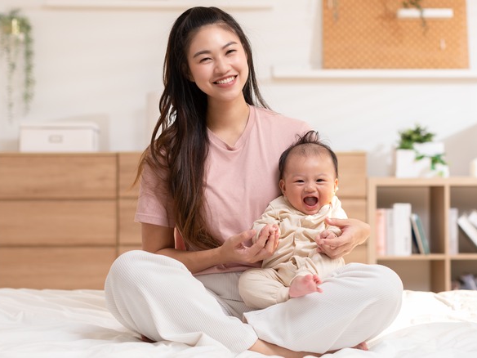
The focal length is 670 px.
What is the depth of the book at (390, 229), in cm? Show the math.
Opposite edges: (390, 208), (390, 255)
True span: about 24.9 cm
Span in pixels = 255 - 208 = 47 px
Depth = focal length * true span / span in pixels = 670 * 24.9 / 47 = 355.0 cm
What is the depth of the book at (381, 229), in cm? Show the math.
Opposite edges: (381, 208), (381, 255)
True span: about 24.6 cm
Span in pixels = 255 - 208 = 47 px
Depth = focal length * true span / span in pixels = 670 * 24.6 / 47 = 350.7 cm
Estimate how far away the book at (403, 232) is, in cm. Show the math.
Opposite edges: (401, 203), (402, 256)
True span: about 27.8 cm
Span in pixels = sqrt((402 - 401)^2 + (256 - 203)^2) = 53 px
Depth = focal length * true span / span in pixels = 670 * 27.8 / 53 = 351.4 cm
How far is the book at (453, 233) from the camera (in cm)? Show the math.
Opposite edges: (453, 207), (453, 254)
True span: about 25.0 cm
Span in pixels = 254 - 207 = 47 px
Depth = focal length * true span / span in pixels = 670 * 25.0 / 47 = 356.4 cm
